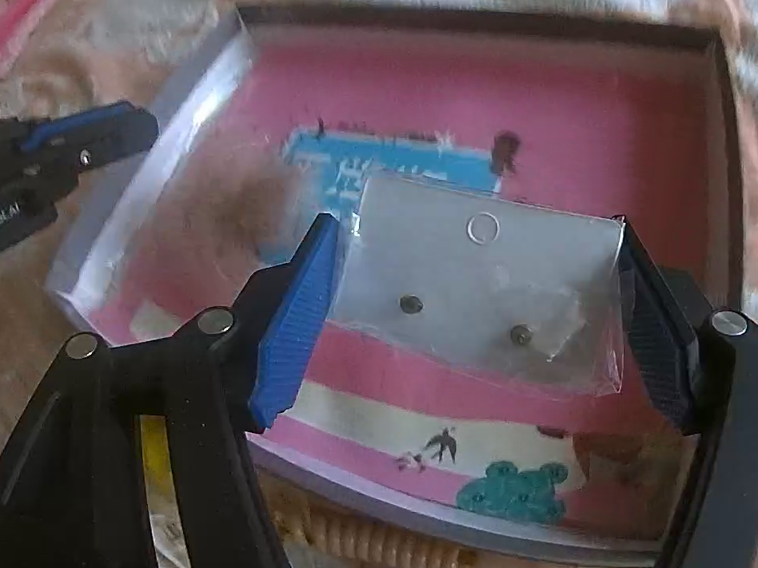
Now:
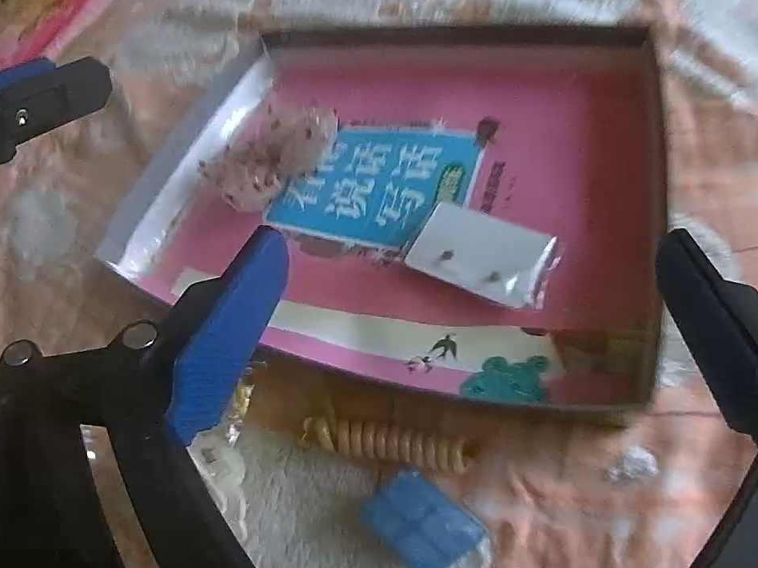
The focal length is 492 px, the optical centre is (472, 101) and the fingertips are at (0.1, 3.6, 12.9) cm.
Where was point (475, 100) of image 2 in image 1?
[491, 106]
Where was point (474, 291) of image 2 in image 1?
[483, 372]
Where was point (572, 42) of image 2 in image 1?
[617, 38]
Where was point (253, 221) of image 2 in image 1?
[220, 254]
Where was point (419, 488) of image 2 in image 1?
out of view
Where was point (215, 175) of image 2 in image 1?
[179, 185]
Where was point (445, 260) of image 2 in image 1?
[449, 326]
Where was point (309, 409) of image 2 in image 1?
[280, 502]
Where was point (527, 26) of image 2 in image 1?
[559, 13]
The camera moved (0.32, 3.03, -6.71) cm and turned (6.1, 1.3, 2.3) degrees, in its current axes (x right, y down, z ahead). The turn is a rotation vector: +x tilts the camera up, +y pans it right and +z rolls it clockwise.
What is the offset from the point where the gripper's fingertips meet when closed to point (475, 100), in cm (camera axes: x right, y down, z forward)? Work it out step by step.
Same point in image 1: (491, 106)
Lens distortion: small
With the camera's turn undone = (491, 106) rotated by (-6.1, -1.3, -2.3) degrees = (481, 158)
Parallax in y = 158 - 100 = 58 px
Pixels from centre = 158 - 101 = 57 px
Depth = (focal length × move down - pixels from centre × move ahead) / parallax = (492 × 3.03 - 57 × (-6.71)) / 58 = (1490.76 - (-382.47)) / 58 = 1873.23 / 58 = 32.3 cm
Right of the camera = (x - centre x) × depth / focal length = (475 - 472) × 32.3 / 492 = 0.2 cm
Down from the camera = (y - centre y) × depth / focal length = (100 - 101) × 32.3 / 492 = -0.1 cm
Offset = (right, down, depth) - fingertips = (0.2, -0.1, 32.3) - (0.1, 3.6, 12.9) = (0.1, -3.7, 19.4) cm
Between the fingers? no
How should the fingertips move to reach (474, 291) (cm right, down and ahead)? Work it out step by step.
Same point in image 1: (483, 372)
Lens distortion: too large to triangulate
Estimated depth ≈ 21.0 cm
Right of the camera ≈ 0.1 cm
Down from the camera ≈ 8.6 cm
Offset = (right, down, depth) - fingertips = (0.1, 8.6, 21.0) - (0.1, 3.6, 12.9) = (0.0, 5.0, 8.1) cm
Between the fingers? no
